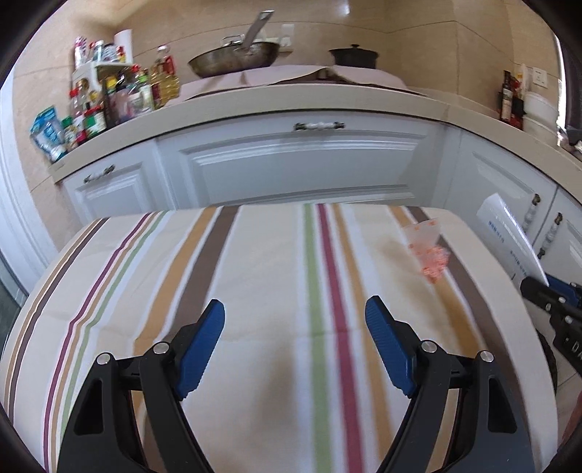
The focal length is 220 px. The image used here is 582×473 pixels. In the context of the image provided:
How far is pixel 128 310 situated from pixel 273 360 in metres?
0.165

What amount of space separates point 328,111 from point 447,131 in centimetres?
39.3

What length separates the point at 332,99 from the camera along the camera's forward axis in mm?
419

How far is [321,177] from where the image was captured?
22.01 inches

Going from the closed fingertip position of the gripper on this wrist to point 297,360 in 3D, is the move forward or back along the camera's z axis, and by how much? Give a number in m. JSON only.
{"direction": "forward", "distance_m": 0.019}

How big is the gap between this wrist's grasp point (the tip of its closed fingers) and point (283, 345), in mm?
52

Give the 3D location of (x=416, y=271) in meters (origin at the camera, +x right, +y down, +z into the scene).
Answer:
(0.130, 0.029, 0.211)

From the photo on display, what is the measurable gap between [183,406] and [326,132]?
55.9 cm

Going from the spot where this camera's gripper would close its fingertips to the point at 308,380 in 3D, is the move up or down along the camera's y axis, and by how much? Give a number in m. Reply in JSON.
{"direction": "down", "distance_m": 0.061}

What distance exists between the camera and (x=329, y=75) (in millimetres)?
436

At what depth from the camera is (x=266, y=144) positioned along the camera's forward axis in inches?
19.05

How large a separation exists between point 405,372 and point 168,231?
328mm

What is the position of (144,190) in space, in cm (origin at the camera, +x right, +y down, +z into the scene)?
(-39.0, -14.1, 47.5)

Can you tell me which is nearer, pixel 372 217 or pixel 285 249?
pixel 285 249

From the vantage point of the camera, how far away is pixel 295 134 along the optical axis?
1.565 feet

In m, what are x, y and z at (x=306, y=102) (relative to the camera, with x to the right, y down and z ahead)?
(0.028, -0.311, 0.418)

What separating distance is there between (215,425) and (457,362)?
14.9 centimetres

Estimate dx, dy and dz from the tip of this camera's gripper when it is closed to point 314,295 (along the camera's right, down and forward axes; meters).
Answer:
(0.018, 0.011, 0.067)

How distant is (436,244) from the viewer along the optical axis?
0.791ft

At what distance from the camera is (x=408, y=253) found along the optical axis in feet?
0.763

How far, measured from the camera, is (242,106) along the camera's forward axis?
1.325 feet

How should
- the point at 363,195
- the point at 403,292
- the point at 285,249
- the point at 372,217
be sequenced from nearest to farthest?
the point at 403,292 → the point at 285,249 → the point at 372,217 → the point at 363,195

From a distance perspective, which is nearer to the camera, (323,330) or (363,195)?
(323,330)

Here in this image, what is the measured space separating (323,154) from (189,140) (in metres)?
0.326

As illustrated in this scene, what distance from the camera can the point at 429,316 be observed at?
0.167m

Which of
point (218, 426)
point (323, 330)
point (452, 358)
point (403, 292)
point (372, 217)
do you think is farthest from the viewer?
point (372, 217)

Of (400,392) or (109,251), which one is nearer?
(400,392)
